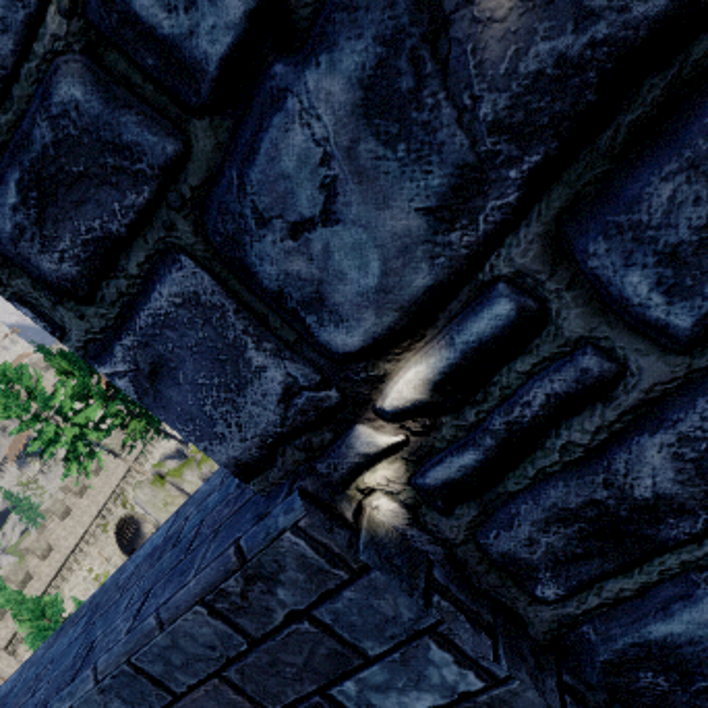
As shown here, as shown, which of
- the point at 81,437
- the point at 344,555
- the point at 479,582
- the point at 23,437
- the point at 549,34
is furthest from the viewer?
the point at 23,437

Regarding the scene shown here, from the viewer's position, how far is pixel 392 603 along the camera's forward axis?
179 centimetres

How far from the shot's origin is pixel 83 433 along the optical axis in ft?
117

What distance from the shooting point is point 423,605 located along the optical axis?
1.78 m

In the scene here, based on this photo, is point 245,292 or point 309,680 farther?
point 309,680

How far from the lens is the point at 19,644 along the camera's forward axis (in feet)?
146

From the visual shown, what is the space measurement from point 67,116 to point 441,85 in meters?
0.84

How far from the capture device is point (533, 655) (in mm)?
1966

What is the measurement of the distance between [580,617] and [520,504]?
415 millimetres

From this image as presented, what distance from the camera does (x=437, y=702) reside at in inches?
76.6

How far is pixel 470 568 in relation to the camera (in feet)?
6.34

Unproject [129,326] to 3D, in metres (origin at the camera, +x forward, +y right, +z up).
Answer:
(1.71, -0.61, 0.08)

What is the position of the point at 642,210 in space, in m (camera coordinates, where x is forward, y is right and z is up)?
(1.42, 0.54, 0.28)

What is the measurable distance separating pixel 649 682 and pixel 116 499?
203 feet

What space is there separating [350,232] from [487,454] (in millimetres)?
662

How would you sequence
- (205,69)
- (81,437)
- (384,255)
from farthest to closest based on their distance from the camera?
(81,437) > (384,255) > (205,69)

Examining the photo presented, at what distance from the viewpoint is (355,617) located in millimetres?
1837

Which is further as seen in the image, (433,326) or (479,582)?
(479,582)

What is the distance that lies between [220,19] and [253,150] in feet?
0.88

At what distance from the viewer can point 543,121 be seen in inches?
53.5

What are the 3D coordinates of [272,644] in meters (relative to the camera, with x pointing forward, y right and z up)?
(1.95, -0.25, -0.86)

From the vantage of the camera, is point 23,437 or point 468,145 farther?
point 23,437

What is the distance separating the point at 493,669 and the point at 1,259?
1.71 meters
